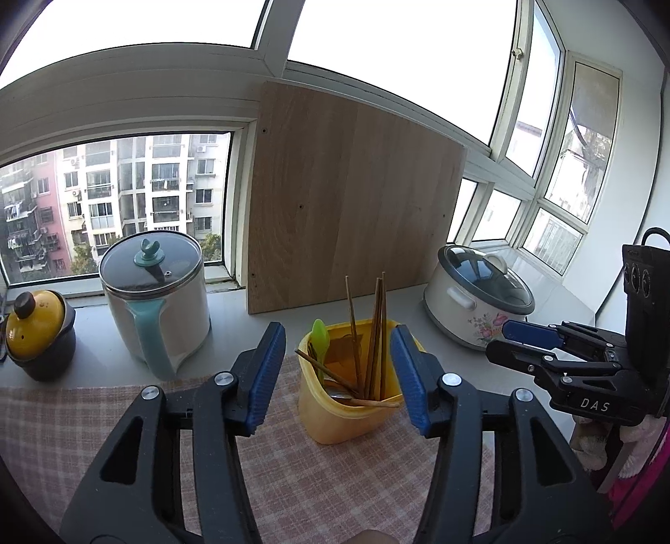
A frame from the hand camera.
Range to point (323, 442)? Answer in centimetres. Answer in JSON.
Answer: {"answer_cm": 27.6}
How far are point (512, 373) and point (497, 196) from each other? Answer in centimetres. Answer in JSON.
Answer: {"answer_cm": 95.0}
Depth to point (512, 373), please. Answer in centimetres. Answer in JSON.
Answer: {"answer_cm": 46.5}
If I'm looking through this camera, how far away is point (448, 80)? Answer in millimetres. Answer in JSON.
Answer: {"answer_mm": 566}
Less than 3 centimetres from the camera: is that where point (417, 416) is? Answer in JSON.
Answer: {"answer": false}
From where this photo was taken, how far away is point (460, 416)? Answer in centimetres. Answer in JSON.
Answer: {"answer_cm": 6.2}
